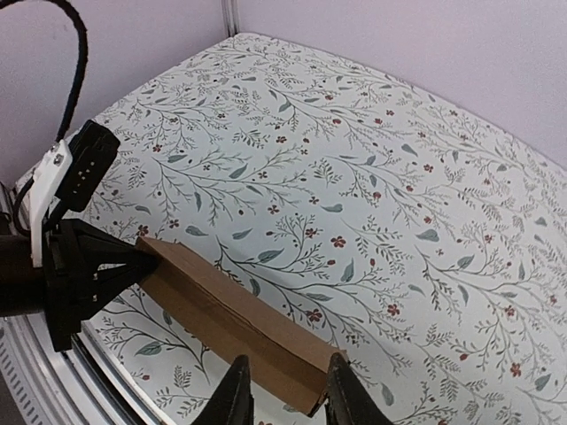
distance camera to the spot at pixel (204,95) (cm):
55.6
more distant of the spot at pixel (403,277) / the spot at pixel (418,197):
spot at pixel (418,197)
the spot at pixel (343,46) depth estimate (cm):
62.6
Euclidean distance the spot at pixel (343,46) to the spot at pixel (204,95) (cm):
34.1
